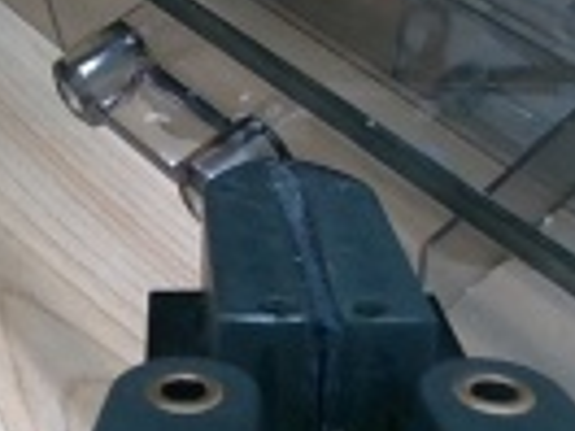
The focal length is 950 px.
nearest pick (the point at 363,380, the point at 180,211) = point at 363,380
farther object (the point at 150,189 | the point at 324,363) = point at 150,189
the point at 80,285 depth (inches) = 7.8
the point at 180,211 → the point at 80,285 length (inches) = 1.1
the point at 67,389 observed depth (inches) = 7.1
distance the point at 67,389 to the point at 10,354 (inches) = 0.6
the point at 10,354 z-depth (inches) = 7.3
